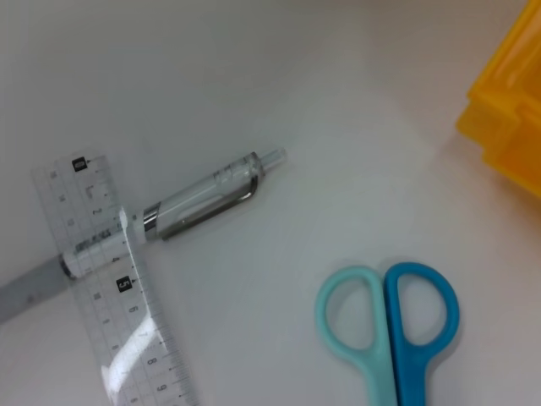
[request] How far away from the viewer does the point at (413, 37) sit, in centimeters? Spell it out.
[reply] twenty-three centimetres
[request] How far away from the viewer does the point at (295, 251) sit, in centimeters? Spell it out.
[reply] twenty centimetres
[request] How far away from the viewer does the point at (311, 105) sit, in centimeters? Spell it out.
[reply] twenty-two centimetres
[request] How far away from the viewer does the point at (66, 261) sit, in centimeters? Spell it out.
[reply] twenty centimetres
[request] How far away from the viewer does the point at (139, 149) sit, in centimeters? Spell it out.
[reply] twenty-two centimetres
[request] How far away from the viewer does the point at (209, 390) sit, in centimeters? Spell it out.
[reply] nineteen centimetres
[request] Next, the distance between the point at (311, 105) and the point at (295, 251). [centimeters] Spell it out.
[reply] six centimetres
